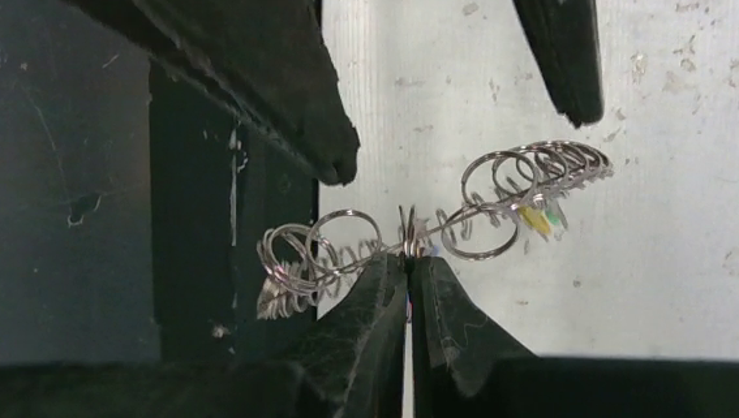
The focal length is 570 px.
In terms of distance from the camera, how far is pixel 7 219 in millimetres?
495

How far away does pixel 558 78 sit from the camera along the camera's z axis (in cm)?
8.6

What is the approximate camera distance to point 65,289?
0.49 meters

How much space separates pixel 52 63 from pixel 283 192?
0.21 m

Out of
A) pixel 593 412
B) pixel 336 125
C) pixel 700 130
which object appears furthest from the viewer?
pixel 700 130

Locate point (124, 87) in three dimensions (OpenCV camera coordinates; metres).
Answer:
(-0.190, -0.095, 0.455)

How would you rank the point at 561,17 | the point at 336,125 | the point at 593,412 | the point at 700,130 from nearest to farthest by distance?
the point at 593,412 → the point at 561,17 → the point at 336,125 → the point at 700,130

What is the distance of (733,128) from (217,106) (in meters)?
0.37

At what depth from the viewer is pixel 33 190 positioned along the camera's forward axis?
0.49 metres

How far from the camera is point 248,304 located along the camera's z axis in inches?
17.94

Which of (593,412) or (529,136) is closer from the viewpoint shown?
(593,412)

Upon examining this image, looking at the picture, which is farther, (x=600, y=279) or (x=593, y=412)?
(x=600, y=279)

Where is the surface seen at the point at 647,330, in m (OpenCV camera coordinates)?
(0.201, 0.088, 0.394)

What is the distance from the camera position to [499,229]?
409 mm

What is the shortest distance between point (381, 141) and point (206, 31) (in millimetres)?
333

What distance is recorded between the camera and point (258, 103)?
9.7 centimetres

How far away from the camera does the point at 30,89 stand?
47.4 cm

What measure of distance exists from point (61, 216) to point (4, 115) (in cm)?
9.5

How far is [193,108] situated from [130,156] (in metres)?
0.07

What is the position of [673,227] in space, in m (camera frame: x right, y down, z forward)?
(0.214, 0.013, 0.381)

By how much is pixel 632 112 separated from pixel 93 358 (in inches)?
18.49

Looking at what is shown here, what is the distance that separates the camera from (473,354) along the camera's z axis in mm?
79

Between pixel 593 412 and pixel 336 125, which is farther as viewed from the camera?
pixel 336 125
